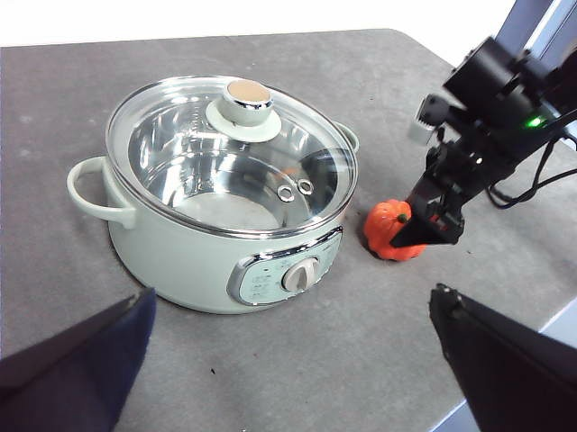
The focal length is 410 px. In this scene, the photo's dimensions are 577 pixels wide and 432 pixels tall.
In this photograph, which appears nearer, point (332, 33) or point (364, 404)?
point (364, 404)

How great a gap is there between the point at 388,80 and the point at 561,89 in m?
0.594

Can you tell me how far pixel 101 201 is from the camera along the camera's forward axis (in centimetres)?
49.7

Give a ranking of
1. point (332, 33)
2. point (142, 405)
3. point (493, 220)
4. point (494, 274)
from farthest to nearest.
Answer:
point (332, 33), point (493, 220), point (494, 274), point (142, 405)

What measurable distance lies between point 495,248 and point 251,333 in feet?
1.265

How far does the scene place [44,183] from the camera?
0.495 meters

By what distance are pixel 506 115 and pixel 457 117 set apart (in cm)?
4.9

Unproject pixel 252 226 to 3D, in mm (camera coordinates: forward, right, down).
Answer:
(507, -52, 12)

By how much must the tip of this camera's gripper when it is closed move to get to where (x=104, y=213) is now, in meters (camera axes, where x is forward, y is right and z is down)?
(0.202, -0.155, -0.029)

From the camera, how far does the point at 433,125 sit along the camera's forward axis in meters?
0.428

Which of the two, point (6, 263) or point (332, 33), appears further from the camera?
point (332, 33)

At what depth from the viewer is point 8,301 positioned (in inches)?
15.22

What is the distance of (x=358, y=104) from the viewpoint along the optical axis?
2.641ft

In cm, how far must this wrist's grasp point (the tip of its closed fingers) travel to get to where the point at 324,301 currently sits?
34.3

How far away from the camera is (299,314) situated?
44.8 cm

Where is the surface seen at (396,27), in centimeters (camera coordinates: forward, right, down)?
(121.3, 29.9, -55.9)

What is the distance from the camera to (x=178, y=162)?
1.544 ft

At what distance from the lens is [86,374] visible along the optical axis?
9.3cm

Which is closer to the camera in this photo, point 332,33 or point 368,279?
point 368,279

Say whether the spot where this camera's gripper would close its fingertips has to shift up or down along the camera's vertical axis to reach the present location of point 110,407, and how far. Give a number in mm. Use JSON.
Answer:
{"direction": "down", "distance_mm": 21}

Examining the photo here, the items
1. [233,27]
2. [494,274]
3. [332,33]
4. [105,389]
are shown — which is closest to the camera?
[105,389]

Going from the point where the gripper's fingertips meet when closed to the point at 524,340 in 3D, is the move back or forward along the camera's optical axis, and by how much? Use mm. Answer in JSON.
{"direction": "back", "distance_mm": 40}

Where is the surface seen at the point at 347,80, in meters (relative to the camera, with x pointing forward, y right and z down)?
(0.869, 0.111, -0.289)

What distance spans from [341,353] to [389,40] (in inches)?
36.65

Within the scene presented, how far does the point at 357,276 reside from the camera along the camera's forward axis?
0.503m

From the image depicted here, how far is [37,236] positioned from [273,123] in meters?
0.287

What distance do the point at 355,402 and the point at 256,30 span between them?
2.756 feet
